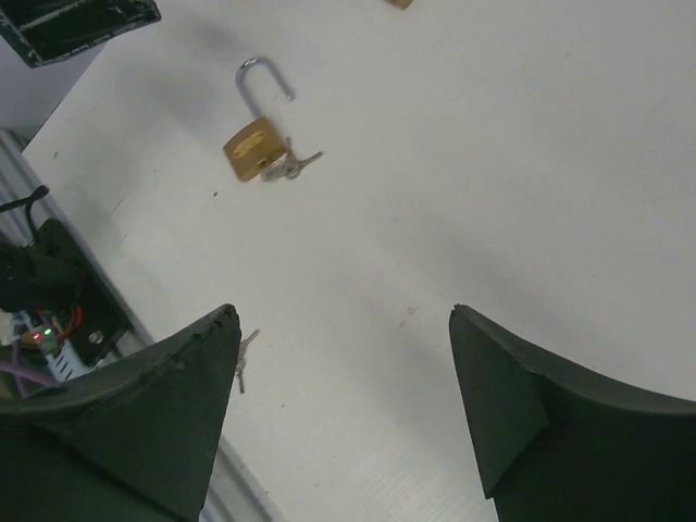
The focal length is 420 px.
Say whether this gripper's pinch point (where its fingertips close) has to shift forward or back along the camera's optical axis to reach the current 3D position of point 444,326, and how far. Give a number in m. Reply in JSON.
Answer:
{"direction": "forward", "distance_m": 0.191}

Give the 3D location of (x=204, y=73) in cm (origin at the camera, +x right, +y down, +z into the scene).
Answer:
(-16.9, -22.2, 48.9)

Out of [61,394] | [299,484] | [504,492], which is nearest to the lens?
[61,394]

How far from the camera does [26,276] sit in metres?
0.41

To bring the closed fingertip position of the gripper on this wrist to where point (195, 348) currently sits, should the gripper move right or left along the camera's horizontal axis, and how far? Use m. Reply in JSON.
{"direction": "left", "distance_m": 0.037}

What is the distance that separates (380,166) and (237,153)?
0.15 meters

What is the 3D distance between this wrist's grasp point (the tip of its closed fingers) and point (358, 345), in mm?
219

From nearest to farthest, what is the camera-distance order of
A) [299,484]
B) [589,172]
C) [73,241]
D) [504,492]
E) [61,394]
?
[61,394] → [504,492] → [589,172] → [299,484] → [73,241]

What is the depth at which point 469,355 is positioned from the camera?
0.413 ft

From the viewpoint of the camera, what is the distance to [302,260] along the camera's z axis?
396 millimetres

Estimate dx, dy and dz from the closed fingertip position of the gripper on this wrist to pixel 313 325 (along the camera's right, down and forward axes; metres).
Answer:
(-0.031, 0.038, 0.230)

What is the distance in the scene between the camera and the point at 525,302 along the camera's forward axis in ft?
1.06

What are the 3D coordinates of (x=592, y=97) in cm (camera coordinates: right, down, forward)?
(19.5, -13.4, 33.7)

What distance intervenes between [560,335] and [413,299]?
0.11 meters

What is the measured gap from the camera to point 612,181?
0.32 m

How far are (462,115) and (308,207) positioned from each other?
0.16 meters

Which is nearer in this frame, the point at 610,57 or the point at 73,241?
the point at 610,57

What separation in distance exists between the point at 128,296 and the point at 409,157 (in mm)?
334

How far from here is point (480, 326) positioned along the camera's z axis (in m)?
0.12

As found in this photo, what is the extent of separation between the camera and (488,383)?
0.359ft

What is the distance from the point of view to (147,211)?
1.565ft

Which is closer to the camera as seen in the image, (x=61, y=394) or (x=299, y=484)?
(x=61, y=394)

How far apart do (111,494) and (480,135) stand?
36.1 cm

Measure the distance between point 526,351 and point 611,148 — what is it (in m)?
0.30

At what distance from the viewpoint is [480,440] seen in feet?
0.38

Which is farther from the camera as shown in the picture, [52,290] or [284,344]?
[52,290]

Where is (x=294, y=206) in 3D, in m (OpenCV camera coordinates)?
(-0.054, -0.056, 0.411)
